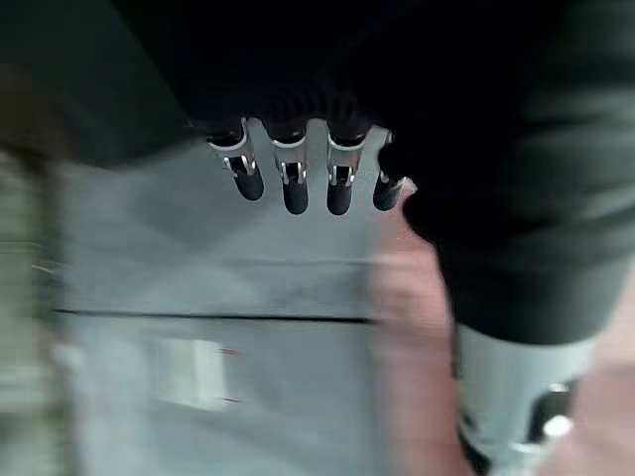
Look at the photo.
> Tell me the distance from the viewpoint to the spot at pixel (179, 295). Reply in plain English.
Close to 18.0 inches.
> How far from the camera would you say the spot at pixel (11, 370) is? Reply in plain English.
The spot at pixel (11, 370) sits about 21.5 inches away.
> How far off is the spot at pixel (592, 189) from whoever took this picture? Reply in plain English.
It's roughly 2.2 inches from the lens.
> what's the gap in depth from the spot at pixel (471, 360) to the spot at pixel (87, 360)
Reply in plain English.
Looks like 18.1 inches.
> What distance is the spot at pixel (339, 310) from the camera at? Reply in plain English.
Depth: 13.3 inches.
> I need to know: is the spot at pixel (320, 356) over 5.5 inches from the camera? Answer yes or no.
yes
> Distance from the spot at pixel (471, 360) to the spot at pixel (592, 189)? Reply in plain English.
~2.6 inches
